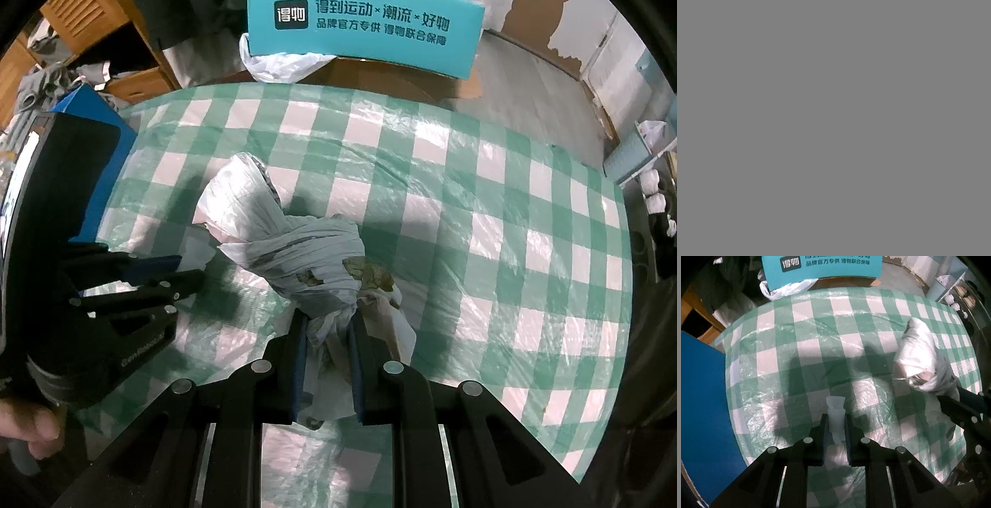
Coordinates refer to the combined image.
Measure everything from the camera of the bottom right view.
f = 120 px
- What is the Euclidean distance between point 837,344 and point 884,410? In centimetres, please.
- 11 centimetres.
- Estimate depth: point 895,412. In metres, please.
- 0.15 metres.
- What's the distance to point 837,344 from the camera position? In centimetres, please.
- 15 centimetres.
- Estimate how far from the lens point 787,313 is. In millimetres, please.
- 142 millimetres.
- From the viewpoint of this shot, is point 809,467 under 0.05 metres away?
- No.
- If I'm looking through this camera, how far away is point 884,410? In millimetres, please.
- 148 millimetres.
